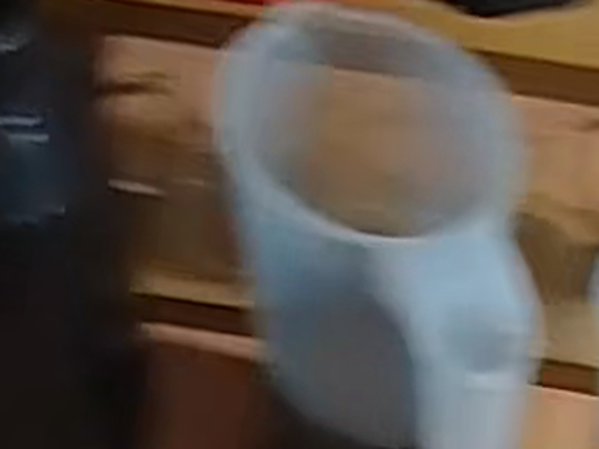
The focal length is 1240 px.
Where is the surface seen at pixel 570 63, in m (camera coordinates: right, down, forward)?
(0.112, -0.067, 0.511)

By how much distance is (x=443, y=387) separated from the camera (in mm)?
388

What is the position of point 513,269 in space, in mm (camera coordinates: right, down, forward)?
(68, 14, 392)

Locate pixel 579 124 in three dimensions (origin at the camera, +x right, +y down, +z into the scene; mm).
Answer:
(130, -47, 572)

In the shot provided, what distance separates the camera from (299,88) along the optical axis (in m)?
0.47

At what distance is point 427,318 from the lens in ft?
1.27

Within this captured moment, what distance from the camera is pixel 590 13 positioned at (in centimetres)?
51.7

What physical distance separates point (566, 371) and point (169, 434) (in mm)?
205

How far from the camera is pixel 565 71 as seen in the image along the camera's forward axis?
0.51m

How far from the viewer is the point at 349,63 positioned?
1.581 ft

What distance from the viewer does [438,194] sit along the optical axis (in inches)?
19.10

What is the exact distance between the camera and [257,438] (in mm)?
583

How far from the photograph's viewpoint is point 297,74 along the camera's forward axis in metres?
0.47
